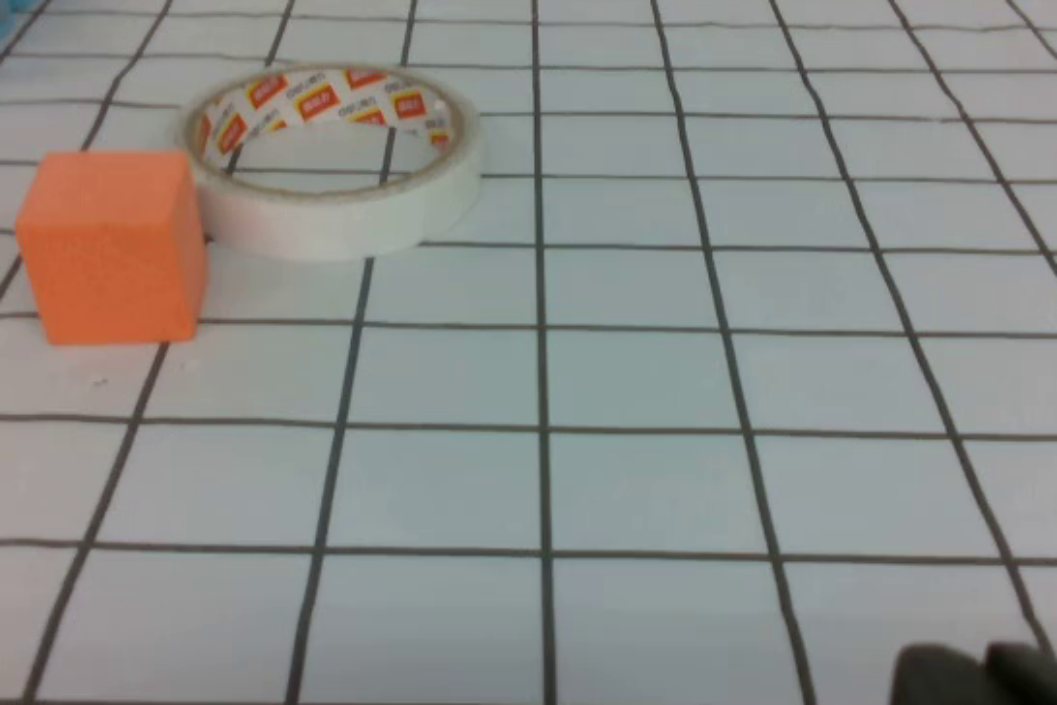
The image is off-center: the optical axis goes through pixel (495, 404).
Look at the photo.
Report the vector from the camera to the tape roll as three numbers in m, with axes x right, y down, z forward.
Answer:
(-0.058, -0.048, 0.305)
